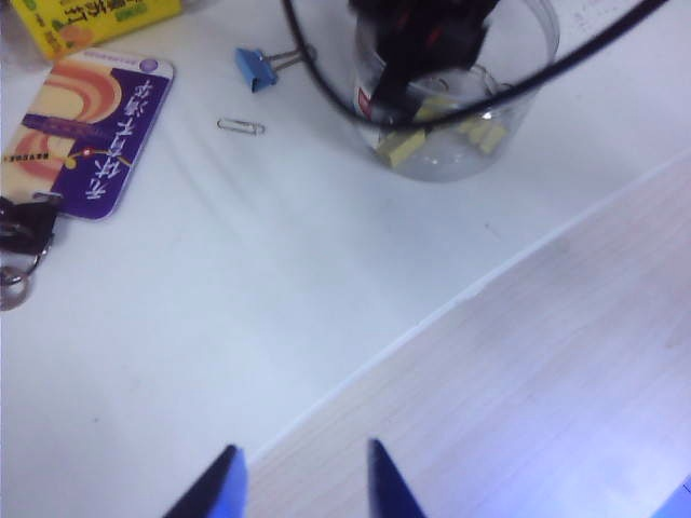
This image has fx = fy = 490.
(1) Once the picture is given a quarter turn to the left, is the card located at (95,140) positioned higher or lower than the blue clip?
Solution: Lower
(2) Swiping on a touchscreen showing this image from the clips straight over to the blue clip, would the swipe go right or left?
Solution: Left
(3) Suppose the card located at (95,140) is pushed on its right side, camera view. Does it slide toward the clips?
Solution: No
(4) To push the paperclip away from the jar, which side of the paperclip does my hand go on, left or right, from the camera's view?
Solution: Right
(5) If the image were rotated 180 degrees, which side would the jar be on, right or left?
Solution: Left
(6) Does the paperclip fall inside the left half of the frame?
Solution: Yes
